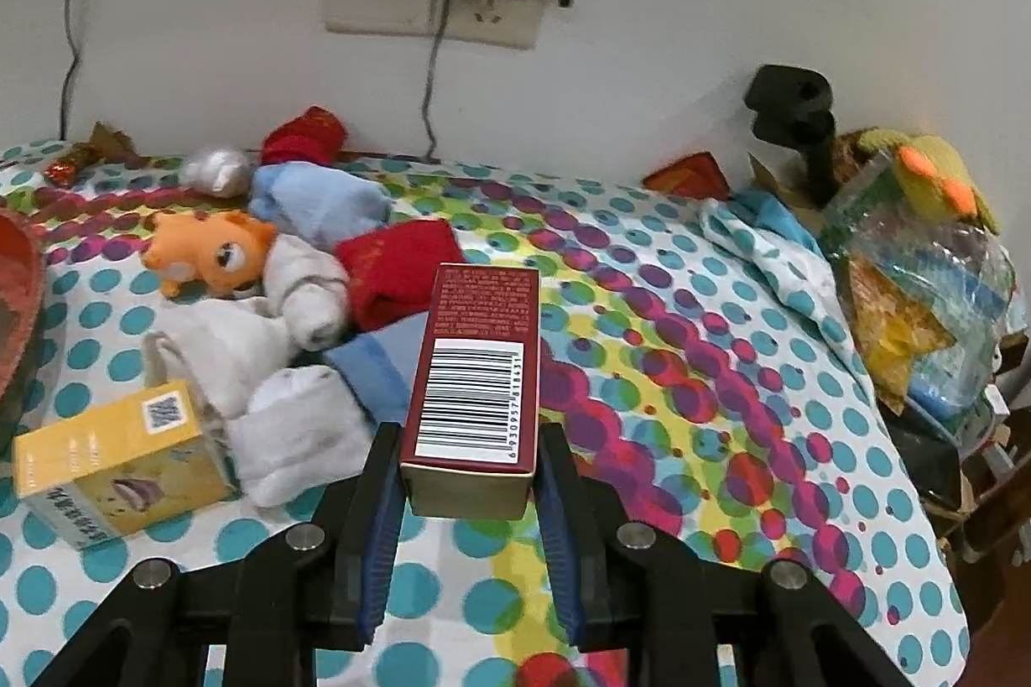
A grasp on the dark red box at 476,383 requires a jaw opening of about 0.029 metres.
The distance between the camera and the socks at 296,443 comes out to 0.186 metres.
